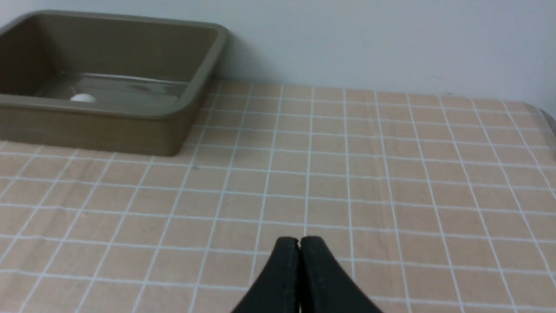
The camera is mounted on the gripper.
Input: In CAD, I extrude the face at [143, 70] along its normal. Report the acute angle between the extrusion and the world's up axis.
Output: 85°
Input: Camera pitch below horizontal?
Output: 42°
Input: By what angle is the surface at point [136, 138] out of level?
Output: 73°
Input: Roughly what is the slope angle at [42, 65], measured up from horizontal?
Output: 82°
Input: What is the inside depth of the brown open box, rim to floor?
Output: 8.9 centimetres
